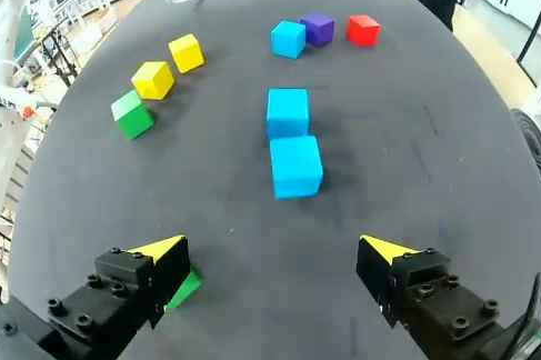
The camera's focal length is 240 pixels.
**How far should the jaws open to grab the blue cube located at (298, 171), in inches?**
Around 1.2 inches across.

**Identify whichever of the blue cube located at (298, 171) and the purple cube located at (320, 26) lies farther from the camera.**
The purple cube is deeper.

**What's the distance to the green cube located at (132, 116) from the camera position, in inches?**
About 7.1 inches from the camera.

